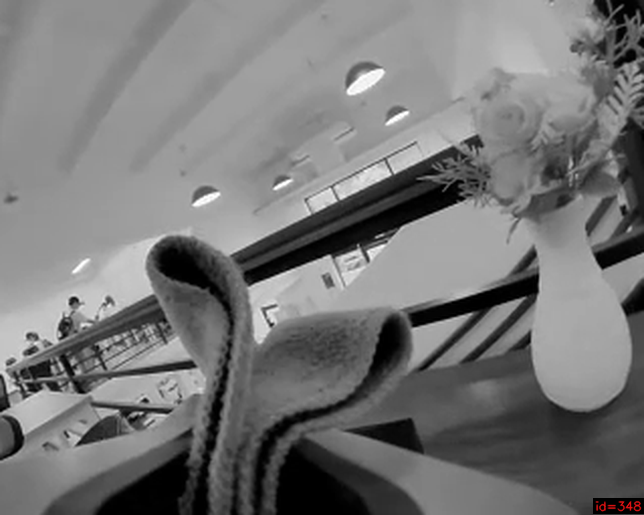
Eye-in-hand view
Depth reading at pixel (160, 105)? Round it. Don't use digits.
three hundred ninety-one centimetres

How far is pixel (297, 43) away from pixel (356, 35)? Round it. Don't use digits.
ninety-nine centimetres

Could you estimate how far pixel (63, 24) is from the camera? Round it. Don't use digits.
one hundred ninety-four centimetres

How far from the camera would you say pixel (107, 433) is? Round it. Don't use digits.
ninety-six centimetres

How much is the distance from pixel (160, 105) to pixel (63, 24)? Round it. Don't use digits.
one hundred ninety-eight centimetres

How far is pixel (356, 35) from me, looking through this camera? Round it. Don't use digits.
four hundred thirty-three centimetres

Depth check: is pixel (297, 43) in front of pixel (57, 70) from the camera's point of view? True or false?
false

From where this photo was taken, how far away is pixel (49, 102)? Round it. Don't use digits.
two hundred fifty-nine centimetres

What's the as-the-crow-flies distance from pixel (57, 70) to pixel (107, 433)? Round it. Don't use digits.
three hundred seventy-nine centimetres

